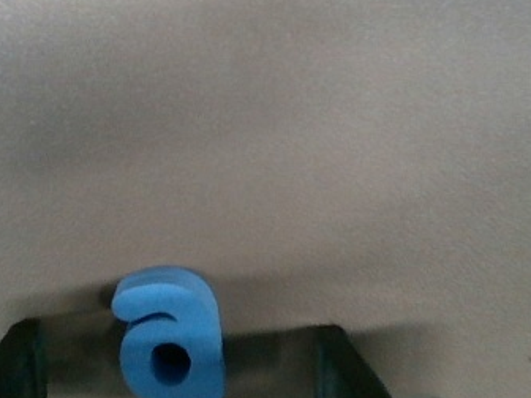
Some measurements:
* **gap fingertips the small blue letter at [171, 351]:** 0.016 m.
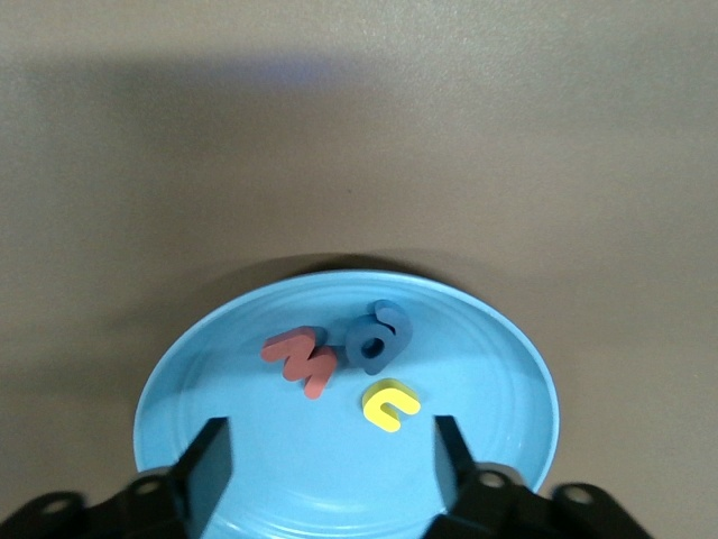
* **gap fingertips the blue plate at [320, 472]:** 0.086 m.
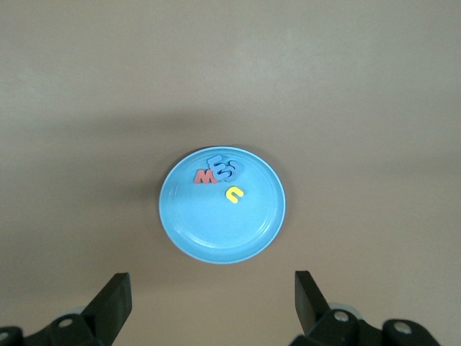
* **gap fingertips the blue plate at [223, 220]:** 0.305 m.
